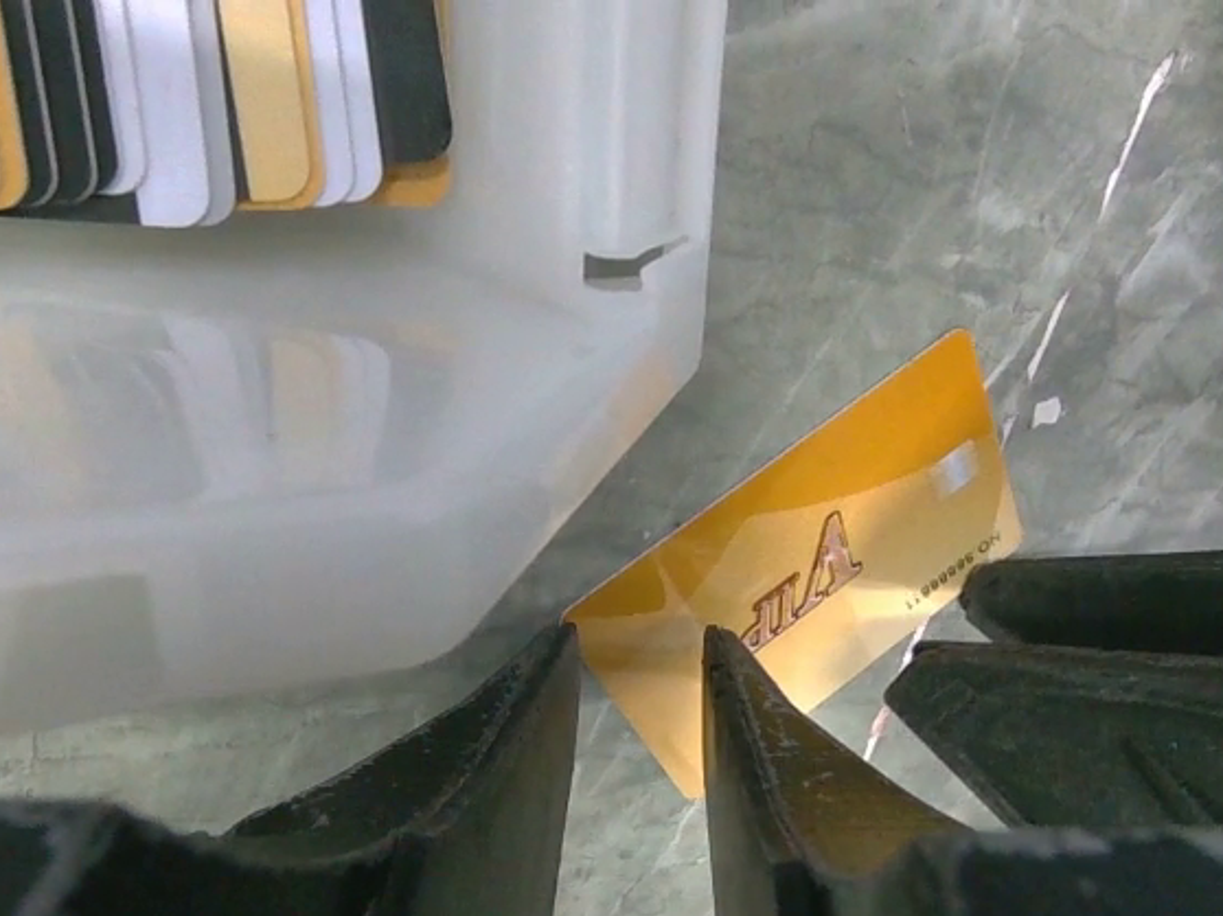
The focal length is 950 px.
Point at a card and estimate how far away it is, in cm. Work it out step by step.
Location: (823, 559)
Edges: (620, 711), (996, 437)
Size in pixels = √((996 - 620)² + (711 - 437)²) = 465 px
True size ≈ 8.8 cm
Depth = focal length × true size / size in pixels = 950 × 8.8 / 465 = 18.0 cm
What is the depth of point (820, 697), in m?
0.18
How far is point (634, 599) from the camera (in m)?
0.15
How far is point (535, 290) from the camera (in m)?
0.08
